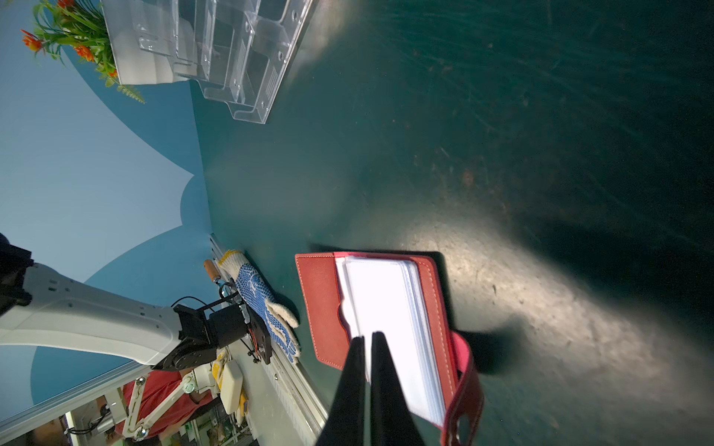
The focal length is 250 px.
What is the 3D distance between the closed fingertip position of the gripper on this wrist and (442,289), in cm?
6.3

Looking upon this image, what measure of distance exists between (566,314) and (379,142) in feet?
0.386

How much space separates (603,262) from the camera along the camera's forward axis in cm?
8.6

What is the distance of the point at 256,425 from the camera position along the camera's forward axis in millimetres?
677

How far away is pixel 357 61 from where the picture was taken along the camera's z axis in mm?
157

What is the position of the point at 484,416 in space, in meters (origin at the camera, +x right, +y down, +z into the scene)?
(0.068, 0.101, 0.133)

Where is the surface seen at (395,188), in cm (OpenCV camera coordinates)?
(2.4, -1.4, 15.2)

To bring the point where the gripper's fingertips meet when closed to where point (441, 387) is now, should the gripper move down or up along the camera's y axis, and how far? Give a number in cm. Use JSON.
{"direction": "down", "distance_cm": 4.3}

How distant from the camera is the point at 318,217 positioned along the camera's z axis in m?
0.227

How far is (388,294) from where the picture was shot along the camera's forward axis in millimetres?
161

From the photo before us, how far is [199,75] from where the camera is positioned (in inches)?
9.59

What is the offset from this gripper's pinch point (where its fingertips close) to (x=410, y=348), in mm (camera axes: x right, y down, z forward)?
(29, 27, 61)

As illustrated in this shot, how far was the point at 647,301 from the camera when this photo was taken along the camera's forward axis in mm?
80

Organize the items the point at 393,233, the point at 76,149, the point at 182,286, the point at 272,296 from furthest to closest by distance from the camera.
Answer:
the point at 182,286 → the point at 76,149 → the point at 272,296 → the point at 393,233

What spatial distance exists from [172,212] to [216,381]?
1.787 ft

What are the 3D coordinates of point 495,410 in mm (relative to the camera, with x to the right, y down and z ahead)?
(71, 94, 128)

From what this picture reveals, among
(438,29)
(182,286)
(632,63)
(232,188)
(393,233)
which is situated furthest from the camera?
(182,286)

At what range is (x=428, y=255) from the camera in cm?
14.2

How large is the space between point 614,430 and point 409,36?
176mm

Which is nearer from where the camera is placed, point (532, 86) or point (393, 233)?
point (532, 86)

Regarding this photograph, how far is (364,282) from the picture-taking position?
6.99 inches

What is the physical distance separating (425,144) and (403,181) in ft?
0.077

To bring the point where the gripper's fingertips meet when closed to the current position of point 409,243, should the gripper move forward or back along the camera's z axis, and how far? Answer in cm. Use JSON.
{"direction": "forward", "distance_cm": 5.6}

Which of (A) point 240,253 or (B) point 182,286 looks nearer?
(A) point 240,253

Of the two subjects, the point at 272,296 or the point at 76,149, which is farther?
the point at 76,149

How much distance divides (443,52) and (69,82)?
695 mm

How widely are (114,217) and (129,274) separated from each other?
5.59 inches
